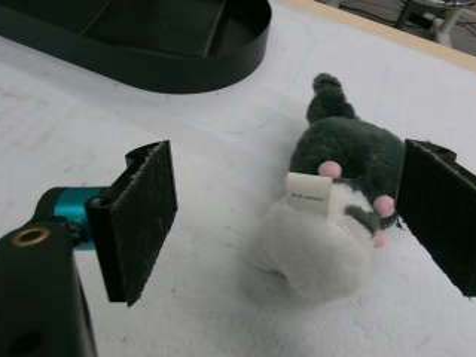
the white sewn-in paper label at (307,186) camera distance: 0.13 m.
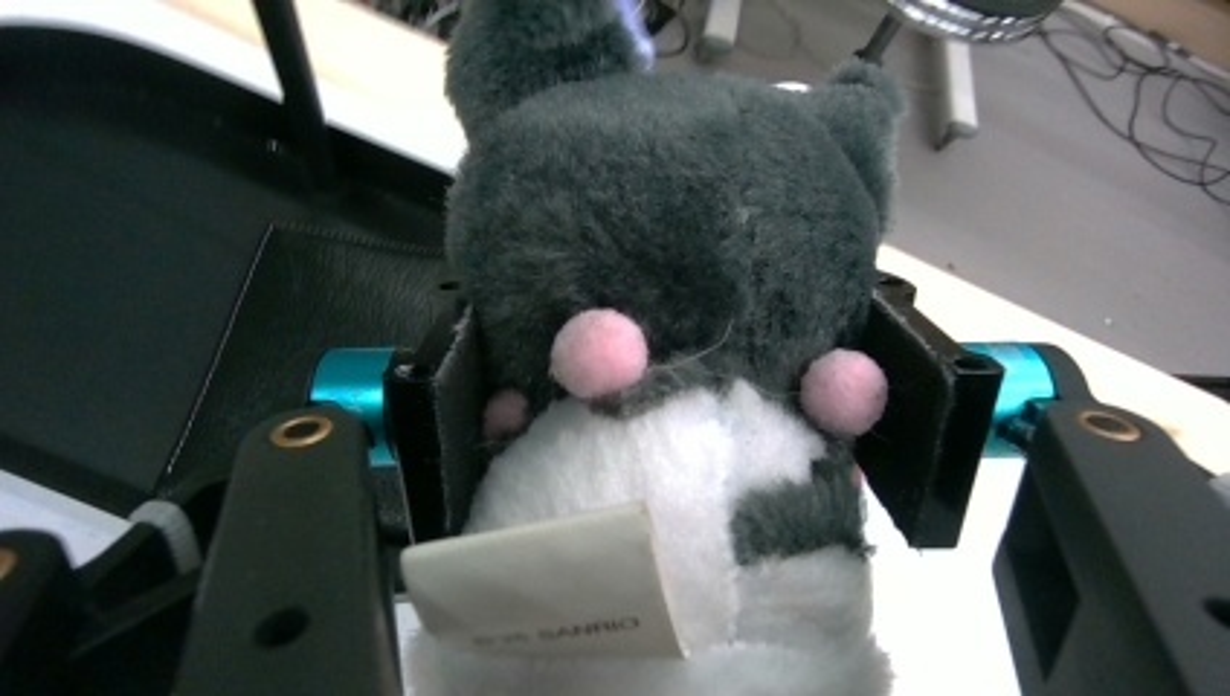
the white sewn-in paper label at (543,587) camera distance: 0.07 m.
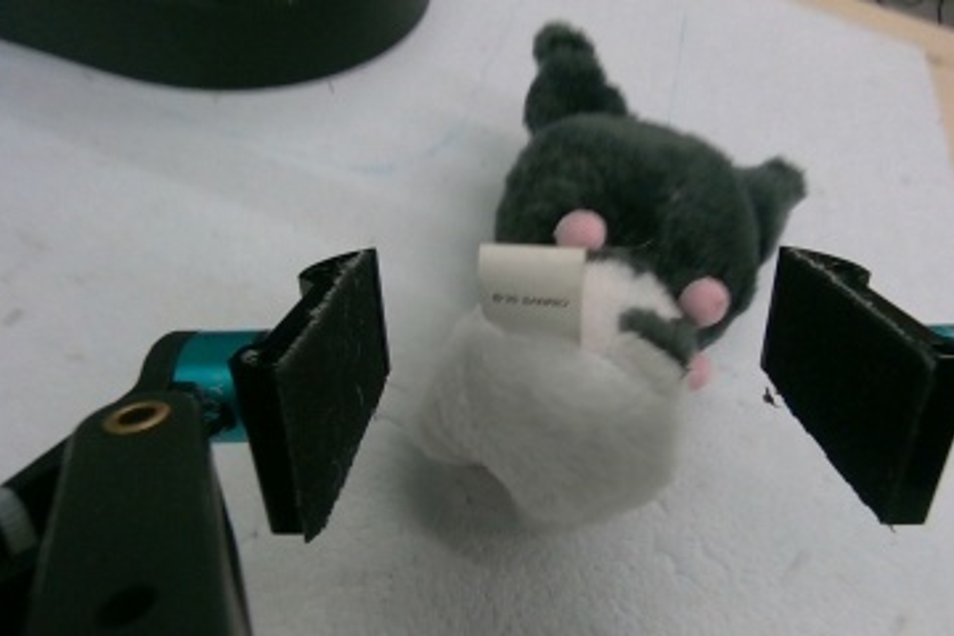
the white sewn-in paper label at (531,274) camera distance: 0.09 m.
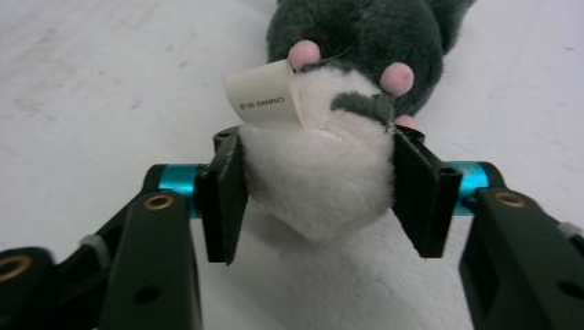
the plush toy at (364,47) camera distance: 0.10 m.
